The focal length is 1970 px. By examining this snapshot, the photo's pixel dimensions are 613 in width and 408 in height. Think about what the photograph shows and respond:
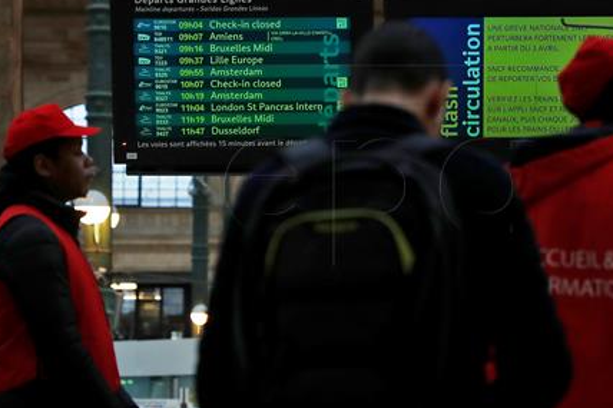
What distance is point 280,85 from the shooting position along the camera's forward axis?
9.10 m

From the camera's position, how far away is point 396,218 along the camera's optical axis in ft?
10.6

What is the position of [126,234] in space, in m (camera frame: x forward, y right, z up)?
(63.16, -5.72, -0.96)

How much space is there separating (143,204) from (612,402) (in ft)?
197

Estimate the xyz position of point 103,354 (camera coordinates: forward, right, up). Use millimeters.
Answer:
(6017, -613, -455)

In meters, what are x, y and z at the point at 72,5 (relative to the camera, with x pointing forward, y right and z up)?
(45.24, -5.35, 4.55)

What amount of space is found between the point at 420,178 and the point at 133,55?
6.00 metres

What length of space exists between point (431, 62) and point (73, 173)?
276cm

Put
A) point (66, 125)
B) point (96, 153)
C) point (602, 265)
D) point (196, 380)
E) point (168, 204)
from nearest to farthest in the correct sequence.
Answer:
point (196, 380), point (602, 265), point (66, 125), point (96, 153), point (168, 204)

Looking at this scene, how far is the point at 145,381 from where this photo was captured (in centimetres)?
4035

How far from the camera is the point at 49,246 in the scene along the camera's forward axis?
587cm

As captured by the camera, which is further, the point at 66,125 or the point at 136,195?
the point at 136,195

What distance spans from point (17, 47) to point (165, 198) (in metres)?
35.7

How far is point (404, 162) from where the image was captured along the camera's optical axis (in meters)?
3.31

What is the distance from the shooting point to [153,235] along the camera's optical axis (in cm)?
6363

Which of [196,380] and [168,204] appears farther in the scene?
[168,204]

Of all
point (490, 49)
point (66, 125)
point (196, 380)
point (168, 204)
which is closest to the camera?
point (196, 380)

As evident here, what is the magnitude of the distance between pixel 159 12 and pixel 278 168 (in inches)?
226

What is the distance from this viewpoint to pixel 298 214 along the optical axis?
131 inches

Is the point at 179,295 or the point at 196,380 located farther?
the point at 179,295

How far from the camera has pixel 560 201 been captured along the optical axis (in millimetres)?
4194

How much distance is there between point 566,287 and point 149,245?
59.7 metres

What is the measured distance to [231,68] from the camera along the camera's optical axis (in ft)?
29.9
